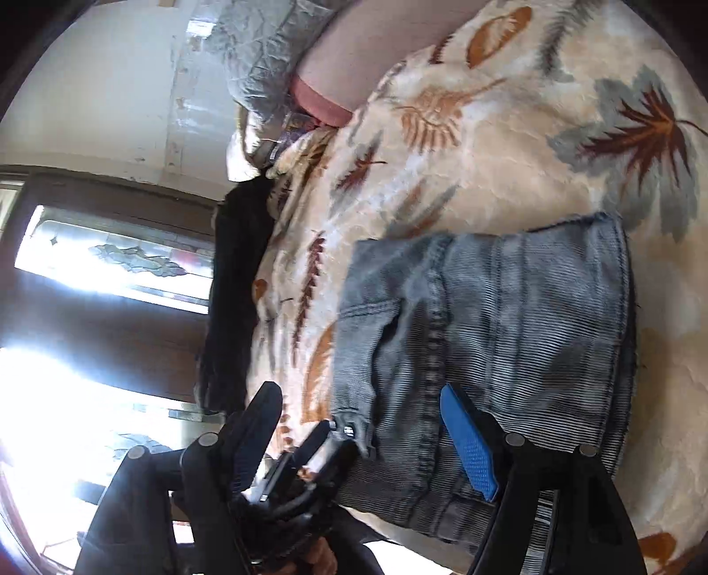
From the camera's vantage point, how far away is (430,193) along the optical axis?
9.57 inches

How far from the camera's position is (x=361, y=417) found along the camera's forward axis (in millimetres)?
183

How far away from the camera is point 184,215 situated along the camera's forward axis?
1.092 m

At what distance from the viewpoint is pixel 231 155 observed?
71.0 cm

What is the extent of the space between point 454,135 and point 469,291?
0.183m

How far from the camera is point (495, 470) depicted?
0.062 metres

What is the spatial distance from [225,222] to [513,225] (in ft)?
2.268

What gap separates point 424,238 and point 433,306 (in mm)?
53

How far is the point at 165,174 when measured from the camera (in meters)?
1.007

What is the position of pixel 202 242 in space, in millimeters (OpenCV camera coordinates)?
(-770, -341, 1148)

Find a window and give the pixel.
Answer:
[89, 283]

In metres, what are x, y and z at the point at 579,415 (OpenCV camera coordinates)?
(0.101, 0.048, 0.087)

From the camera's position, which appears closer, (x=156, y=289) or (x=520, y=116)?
(x=520, y=116)

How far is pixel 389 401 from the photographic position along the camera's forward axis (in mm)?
165

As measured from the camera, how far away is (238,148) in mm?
650

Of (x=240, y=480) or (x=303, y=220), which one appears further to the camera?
(x=303, y=220)

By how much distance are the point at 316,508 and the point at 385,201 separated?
0.315 meters

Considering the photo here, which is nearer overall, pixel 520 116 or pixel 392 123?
pixel 520 116
